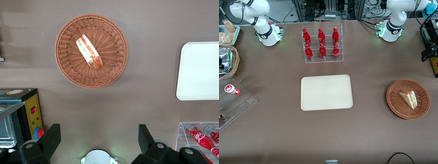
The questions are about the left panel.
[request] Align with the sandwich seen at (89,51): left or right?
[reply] left
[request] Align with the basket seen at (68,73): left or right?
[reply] left
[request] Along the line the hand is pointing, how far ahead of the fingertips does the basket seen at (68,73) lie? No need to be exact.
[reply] ~41 centimetres
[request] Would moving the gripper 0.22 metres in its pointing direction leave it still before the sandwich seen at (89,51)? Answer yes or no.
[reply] yes
